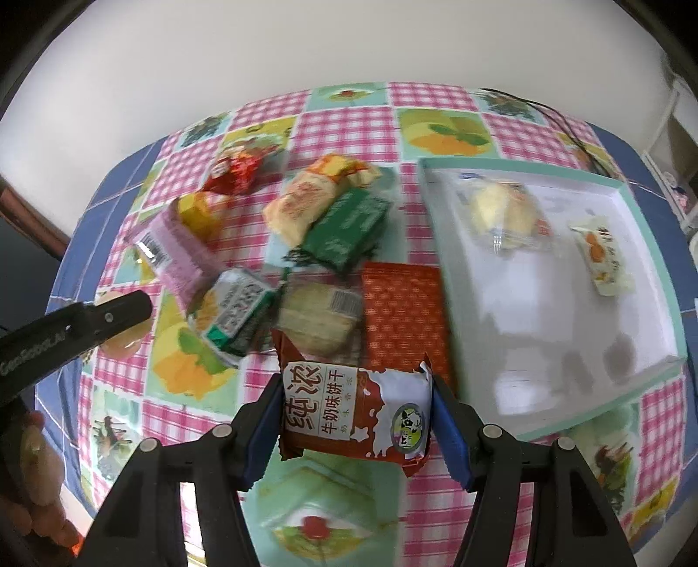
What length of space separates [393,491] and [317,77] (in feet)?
1.74

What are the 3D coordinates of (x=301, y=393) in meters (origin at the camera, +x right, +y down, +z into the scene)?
(-0.021, 0.036, 0.106)

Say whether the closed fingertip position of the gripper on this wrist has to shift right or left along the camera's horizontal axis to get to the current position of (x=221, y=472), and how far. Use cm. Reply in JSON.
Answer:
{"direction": "left", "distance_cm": 3.7}

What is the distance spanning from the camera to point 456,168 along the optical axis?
217 millimetres

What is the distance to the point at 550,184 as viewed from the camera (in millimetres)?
215

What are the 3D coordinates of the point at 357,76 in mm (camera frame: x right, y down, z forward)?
(6, -369, 313)

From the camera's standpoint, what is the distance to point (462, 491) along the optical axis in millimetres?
145

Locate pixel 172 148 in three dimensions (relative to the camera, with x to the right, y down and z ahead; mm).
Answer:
(-331, -290, 343)

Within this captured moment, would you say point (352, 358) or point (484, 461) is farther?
point (352, 358)

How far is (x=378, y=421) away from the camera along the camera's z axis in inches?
3.94

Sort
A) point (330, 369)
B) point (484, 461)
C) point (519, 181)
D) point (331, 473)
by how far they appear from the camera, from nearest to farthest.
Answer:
point (484, 461), point (330, 369), point (331, 473), point (519, 181)

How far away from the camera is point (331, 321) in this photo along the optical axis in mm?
180

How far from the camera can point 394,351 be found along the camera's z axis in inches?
6.68

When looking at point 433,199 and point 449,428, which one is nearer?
point 449,428

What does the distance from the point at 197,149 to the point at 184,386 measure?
14.09 inches

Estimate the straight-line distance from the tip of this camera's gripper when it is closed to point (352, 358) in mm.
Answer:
47

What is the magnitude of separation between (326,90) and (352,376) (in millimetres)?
426

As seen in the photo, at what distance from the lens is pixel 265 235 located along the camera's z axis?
9.40 inches

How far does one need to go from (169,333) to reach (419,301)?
0.23 meters

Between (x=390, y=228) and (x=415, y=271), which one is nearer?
(x=415, y=271)

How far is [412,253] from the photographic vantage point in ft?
0.70

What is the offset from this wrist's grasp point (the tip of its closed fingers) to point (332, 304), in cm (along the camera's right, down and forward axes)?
(-1.5, -3.8, 5.5)

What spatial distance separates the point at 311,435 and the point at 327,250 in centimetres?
13.3

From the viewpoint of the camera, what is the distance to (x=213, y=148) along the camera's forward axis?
0.31 m

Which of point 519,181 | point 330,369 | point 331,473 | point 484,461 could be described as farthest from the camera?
point 519,181

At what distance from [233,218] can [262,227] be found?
1.73 inches

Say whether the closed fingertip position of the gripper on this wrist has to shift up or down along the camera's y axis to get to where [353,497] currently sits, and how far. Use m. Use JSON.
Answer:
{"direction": "down", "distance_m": 0.096}
